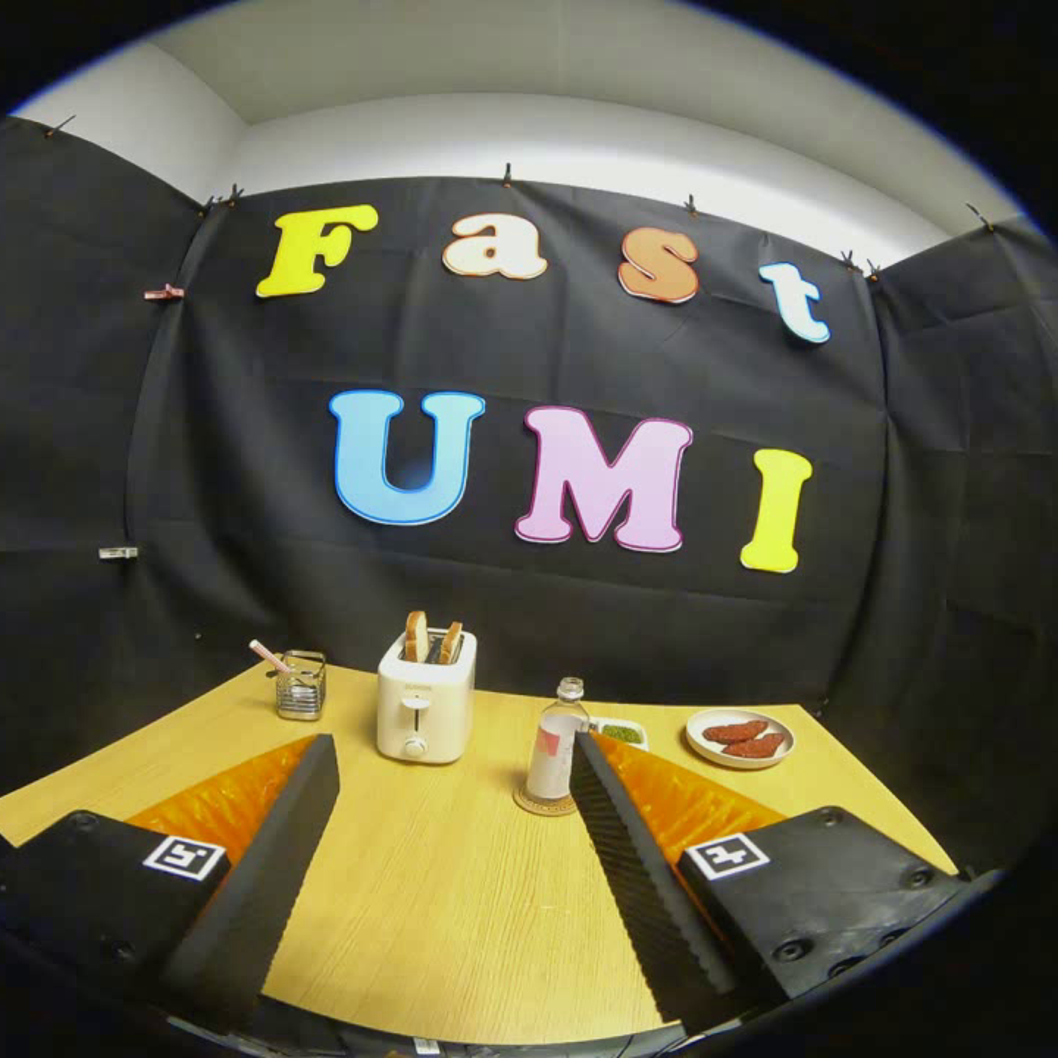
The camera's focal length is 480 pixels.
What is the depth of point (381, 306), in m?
0.914
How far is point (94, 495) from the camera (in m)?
0.784
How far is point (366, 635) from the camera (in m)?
0.950
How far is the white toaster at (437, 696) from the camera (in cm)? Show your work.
True size ≈ 11.8 cm
Opposite edges: (378, 694), (471, 698)
Size in the image = sqrt((471 - 378)^2 + (698 - 694)^2) = 93 px
Distance = focal length * true size / size in the image = 480 * 11.8 / 93 = 60.9 cm
